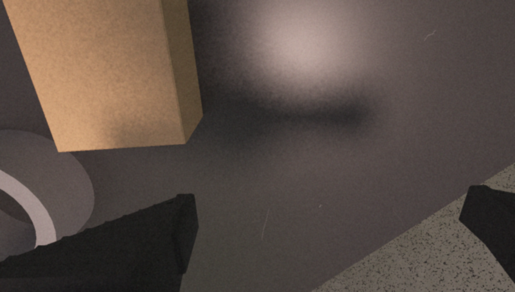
With respect to the fingers, the box at (x=110, y=70) is located on the left.
Expressed in the hand's own frame, the displacement to the point at (x=353, y=38) is 2 inches to the right, 2 inches up and 4 inches forward.
Lining up the fingers on the point at (x=398, y=7) means moving them 3 inches to the right and 3 inches up.
The distance between the lens and the box at (x=110, y=70) is 5 inches.
